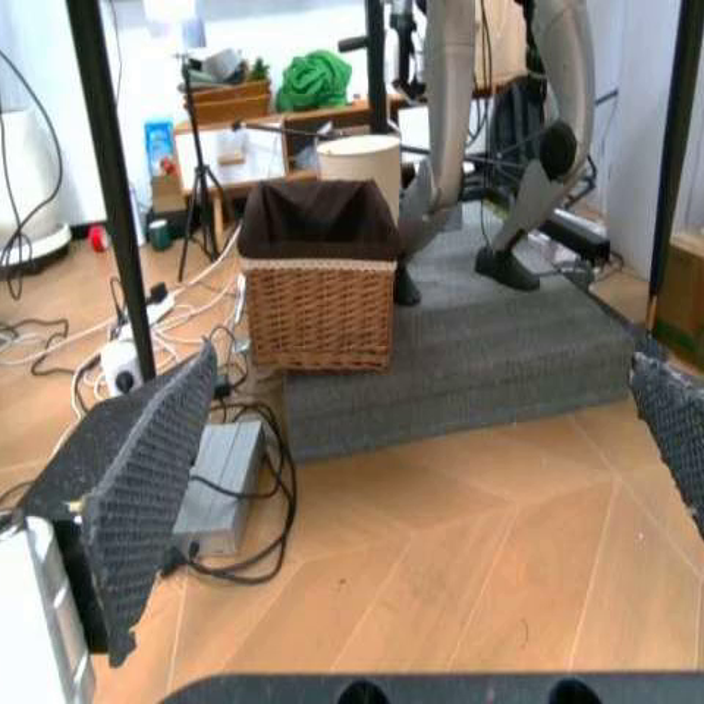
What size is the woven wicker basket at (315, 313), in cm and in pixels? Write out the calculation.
Real size ≈ 28.9 cm
Edge pixels: (248, 311), (390, 316)
Size in pixels = √((390 − 248)² + (316 − 311)²) = 142 px
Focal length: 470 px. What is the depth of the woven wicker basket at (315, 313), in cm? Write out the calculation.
Depth = focal length × real size ÷ size in pixels = 470 × 28.9 ÷ 142 = 95.7 cm
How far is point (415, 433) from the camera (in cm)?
102.0
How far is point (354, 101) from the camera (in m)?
2.256
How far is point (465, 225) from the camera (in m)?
1.685
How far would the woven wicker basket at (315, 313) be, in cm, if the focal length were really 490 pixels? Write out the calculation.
Depth = focal length × real size ÷ size in pixels = 490 × 28.9 ÷ 142 = 99.7 cm
